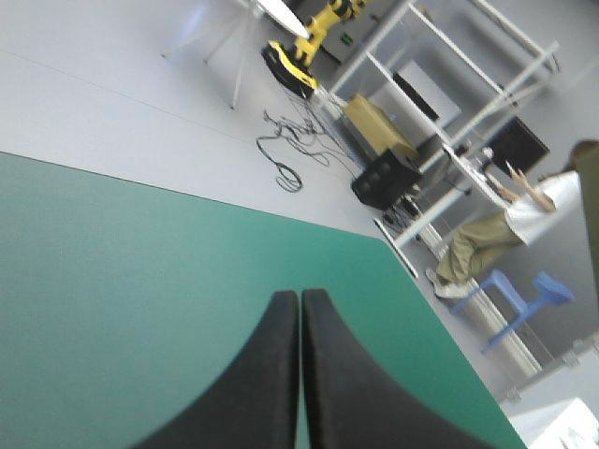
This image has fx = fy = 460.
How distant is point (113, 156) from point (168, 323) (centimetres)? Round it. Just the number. 172
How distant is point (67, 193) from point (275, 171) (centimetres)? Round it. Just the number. 260
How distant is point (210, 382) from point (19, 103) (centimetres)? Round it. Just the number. 179
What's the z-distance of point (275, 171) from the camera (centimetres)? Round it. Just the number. 303
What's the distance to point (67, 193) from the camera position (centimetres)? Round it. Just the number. 44
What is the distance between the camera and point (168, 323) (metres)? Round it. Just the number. 0.41
